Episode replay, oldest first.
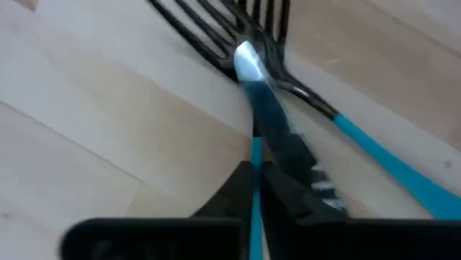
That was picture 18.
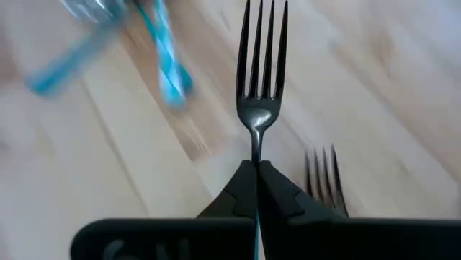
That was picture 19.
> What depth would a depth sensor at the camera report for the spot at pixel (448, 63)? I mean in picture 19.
The depth is 8.1 inches.
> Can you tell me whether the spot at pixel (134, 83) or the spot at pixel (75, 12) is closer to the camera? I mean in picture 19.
The spot at pixel (134, 83), it seems.
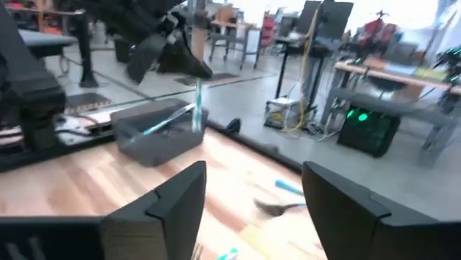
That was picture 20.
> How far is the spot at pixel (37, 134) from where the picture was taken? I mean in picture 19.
Around 7.8 inches.
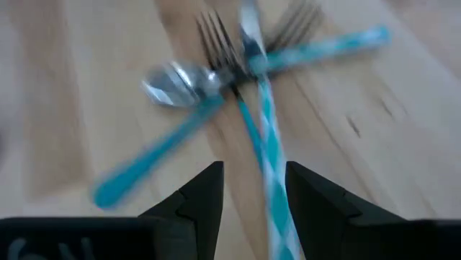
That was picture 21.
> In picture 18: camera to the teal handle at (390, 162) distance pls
It's 3.8 inches away.
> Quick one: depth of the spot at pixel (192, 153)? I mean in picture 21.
Close to 6.4 inches.
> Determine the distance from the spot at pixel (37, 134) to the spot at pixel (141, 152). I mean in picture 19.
Estimated: 3.8 inches.
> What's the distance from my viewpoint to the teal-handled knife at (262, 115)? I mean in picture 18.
The teal-handled knife at (262, 115) sits about 3.6 inches away.
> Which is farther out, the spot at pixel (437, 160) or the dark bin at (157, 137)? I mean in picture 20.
My answer is the spot at pixel (437, 160).
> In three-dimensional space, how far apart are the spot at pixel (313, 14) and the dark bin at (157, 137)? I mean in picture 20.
It's about 114.4 inches.
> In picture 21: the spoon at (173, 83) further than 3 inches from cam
yes
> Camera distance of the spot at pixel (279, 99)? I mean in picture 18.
The spot at pixel (279, 99) sits about 3.6 inches away.
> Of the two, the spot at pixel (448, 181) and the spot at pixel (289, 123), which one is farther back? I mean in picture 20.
The more distant is the spot at pixel (289, 123).
